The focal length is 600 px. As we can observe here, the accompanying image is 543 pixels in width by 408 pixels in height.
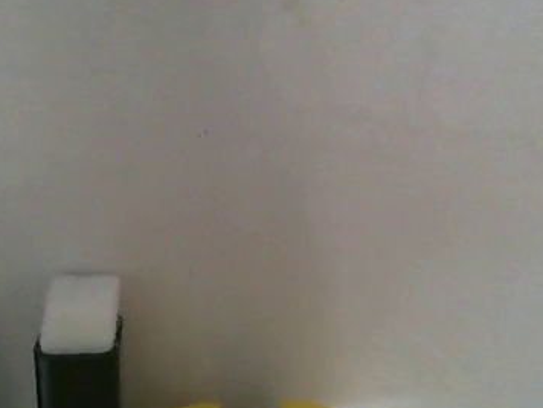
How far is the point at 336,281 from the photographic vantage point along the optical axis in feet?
0.302

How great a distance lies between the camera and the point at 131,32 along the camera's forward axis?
0.252 ft

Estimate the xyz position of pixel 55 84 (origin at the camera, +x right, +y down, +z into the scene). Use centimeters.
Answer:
(-2.8, -1.5, 7.7)

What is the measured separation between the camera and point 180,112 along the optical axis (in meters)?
0.081

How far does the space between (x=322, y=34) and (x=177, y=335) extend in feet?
0.158

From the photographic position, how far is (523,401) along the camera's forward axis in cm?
10.5

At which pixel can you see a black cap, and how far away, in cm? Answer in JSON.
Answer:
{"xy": [78, 372], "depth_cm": 7.5}

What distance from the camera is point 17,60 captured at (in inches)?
2.95

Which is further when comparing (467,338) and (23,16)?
(467,338)

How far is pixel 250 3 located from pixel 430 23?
0.025 meters

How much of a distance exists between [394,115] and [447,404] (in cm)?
5.0

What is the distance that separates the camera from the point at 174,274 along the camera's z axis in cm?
8.7

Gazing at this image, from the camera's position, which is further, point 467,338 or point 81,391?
point 467,338

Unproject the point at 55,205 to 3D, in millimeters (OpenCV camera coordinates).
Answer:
(-30, 0, 81)

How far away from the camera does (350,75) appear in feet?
0.276

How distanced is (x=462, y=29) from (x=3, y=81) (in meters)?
0.063

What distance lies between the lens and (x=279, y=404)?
0.292 ft
